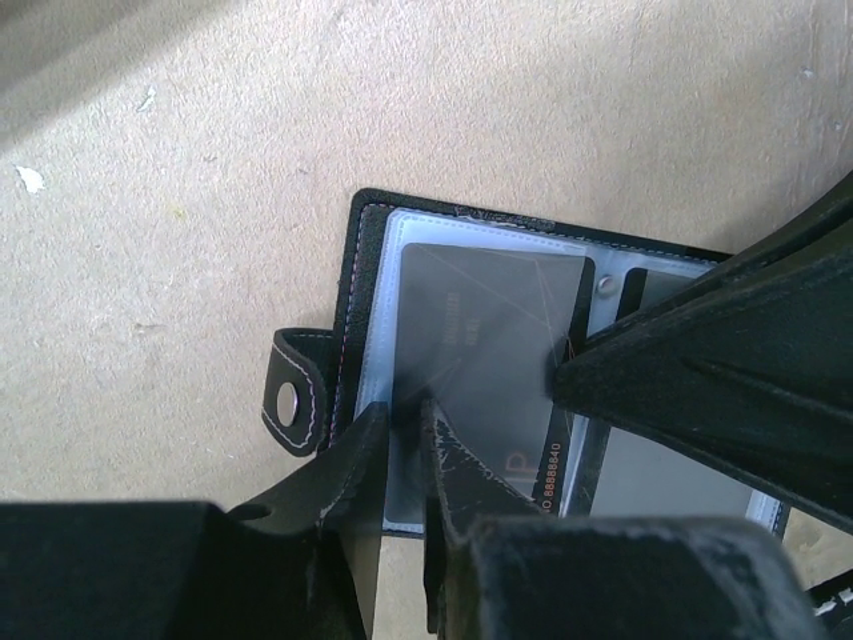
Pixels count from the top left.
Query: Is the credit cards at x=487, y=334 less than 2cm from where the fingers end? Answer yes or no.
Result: no
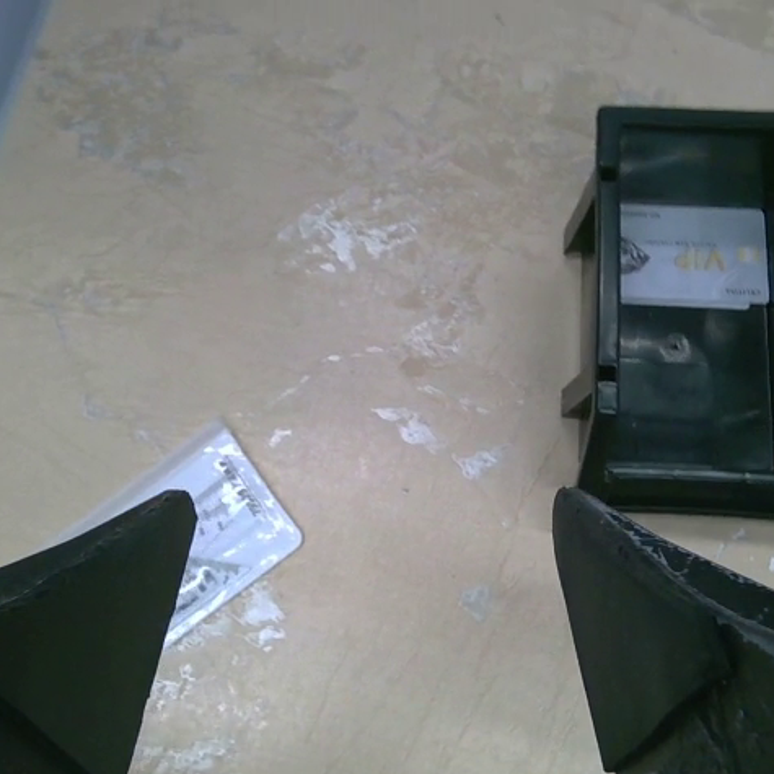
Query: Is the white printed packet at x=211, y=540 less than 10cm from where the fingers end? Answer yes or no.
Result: no
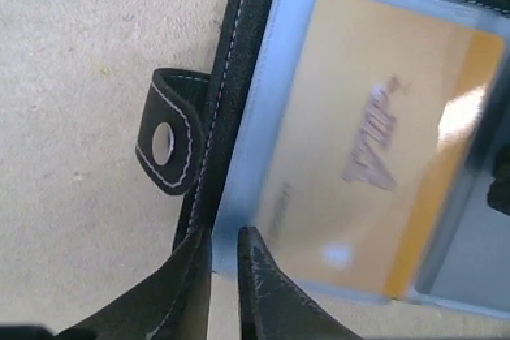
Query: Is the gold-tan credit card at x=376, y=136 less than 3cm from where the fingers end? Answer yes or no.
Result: no
